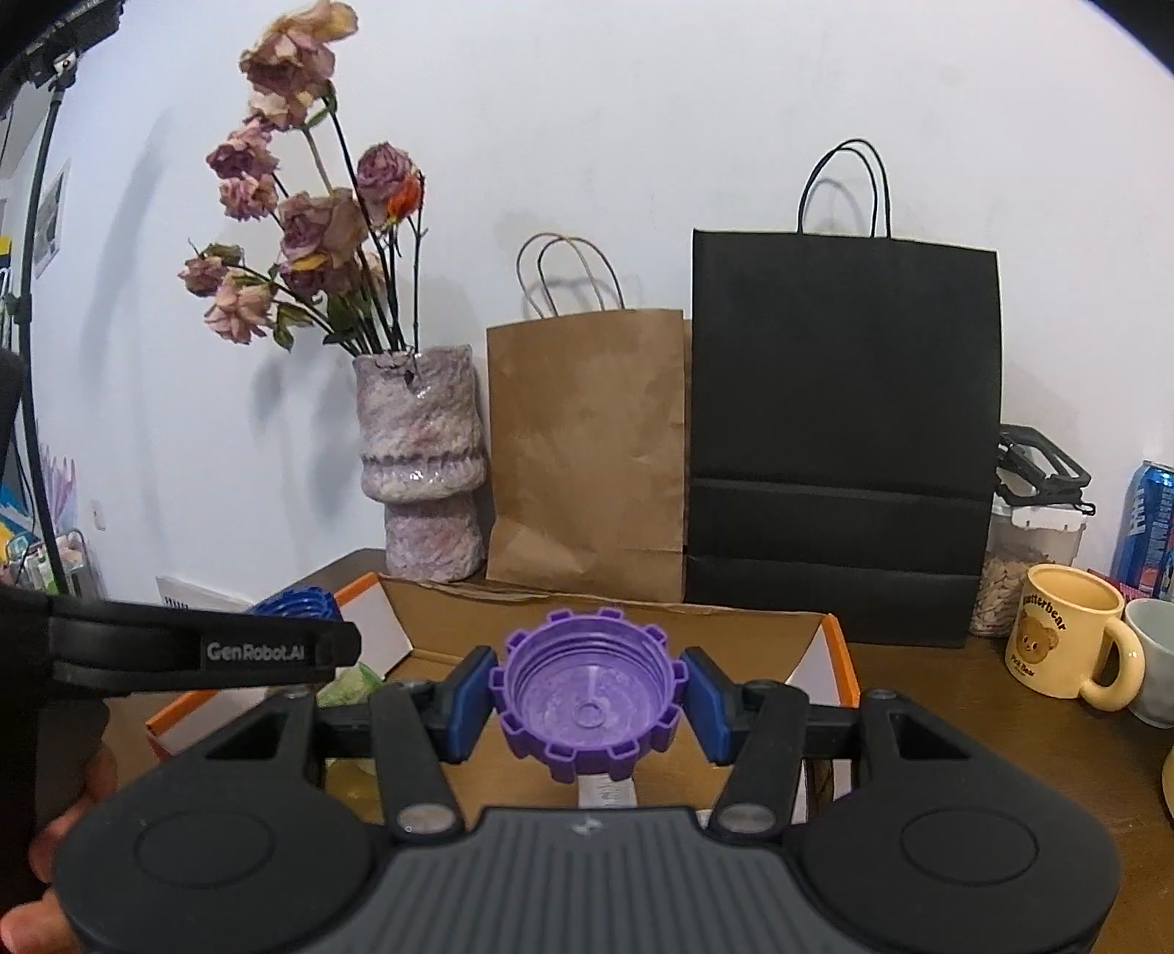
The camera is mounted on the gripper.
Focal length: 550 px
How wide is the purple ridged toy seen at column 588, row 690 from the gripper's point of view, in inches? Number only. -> 1.8
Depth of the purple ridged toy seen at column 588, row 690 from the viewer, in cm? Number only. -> 14.0
